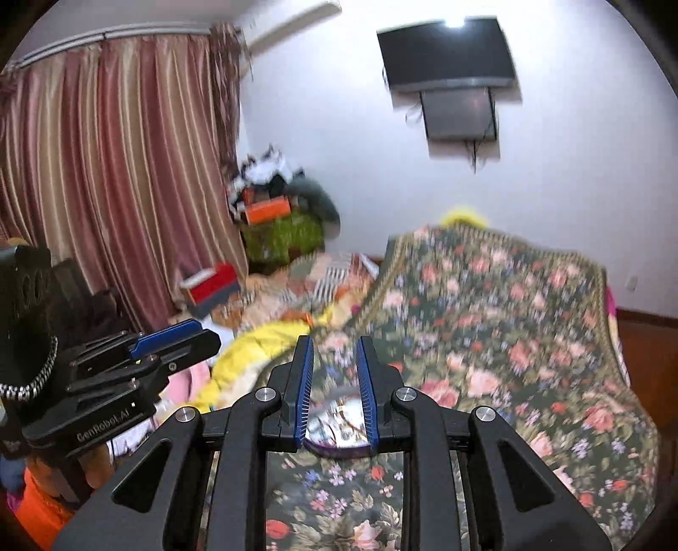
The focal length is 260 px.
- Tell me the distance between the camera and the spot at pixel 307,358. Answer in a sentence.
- The spot at pixel 307,358 has a depth from the camera of 0.10 m.
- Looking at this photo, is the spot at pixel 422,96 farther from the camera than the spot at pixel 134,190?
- No
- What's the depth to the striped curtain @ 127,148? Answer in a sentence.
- By my estimate, the striped curtain @ 127,148 is 1.16 m from the camera.
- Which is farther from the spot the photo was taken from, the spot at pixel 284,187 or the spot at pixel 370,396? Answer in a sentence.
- Comparing the spot at pixel 370,396 and the spot at pixel 284,187, the more distant object is the spot at pixel 284,187.
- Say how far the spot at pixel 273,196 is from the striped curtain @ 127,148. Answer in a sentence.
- The spot at pixel 273,196 and the striped curtain @ 127,148 sit about 1.10 m from each other.
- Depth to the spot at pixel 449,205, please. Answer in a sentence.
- The distance from the camera to the spot at pixel 449,205 is 1.38 m.
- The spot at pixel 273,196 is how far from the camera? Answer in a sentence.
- Looking through the camera, the spot at pixel 273,196 is about 1.58 m away.
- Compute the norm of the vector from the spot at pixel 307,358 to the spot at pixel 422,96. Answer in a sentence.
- As the crow flies, the spot at pixel 307,358 to the spot at pixel 422,96 is 1.50 m.
